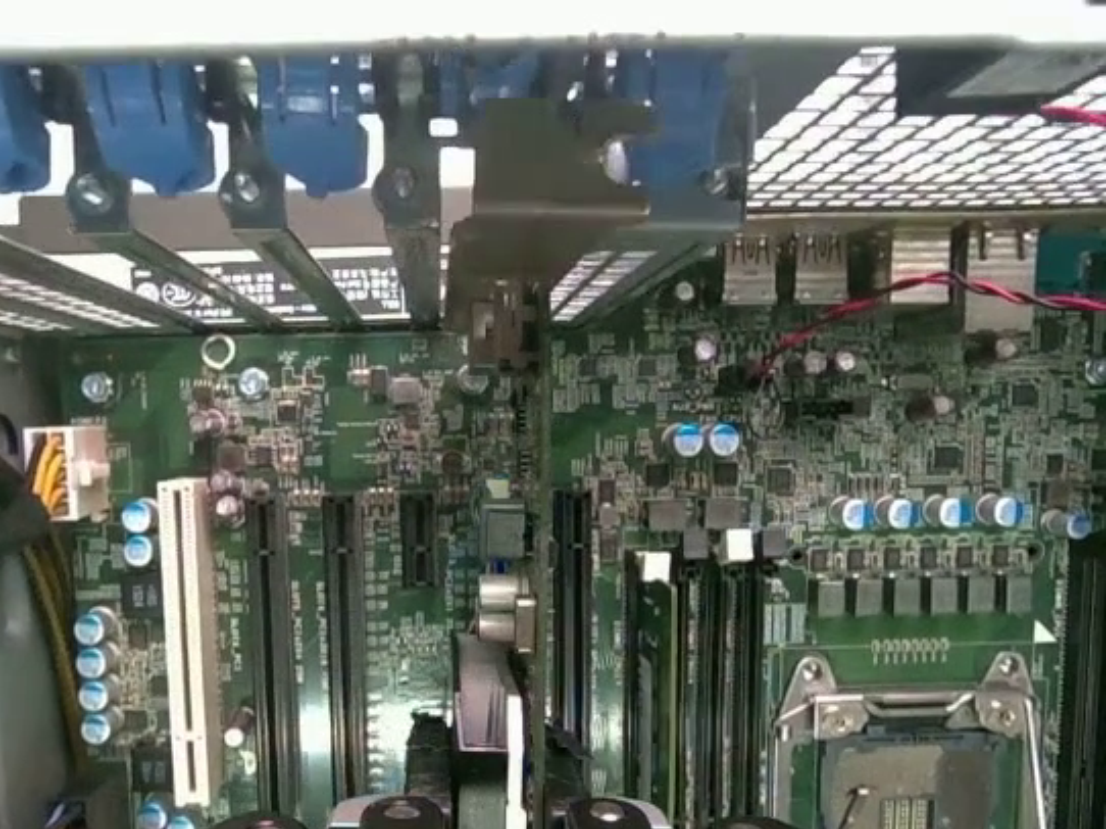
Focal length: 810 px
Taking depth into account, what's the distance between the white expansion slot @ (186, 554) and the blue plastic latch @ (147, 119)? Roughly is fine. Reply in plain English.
Straight line: 13 centimeters.
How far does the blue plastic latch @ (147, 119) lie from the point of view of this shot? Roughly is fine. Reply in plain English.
9 centimeters or so.
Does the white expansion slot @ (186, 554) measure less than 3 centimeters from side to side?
yep
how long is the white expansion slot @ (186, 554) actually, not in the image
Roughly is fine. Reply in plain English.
Somewhere around 9 centimeters.
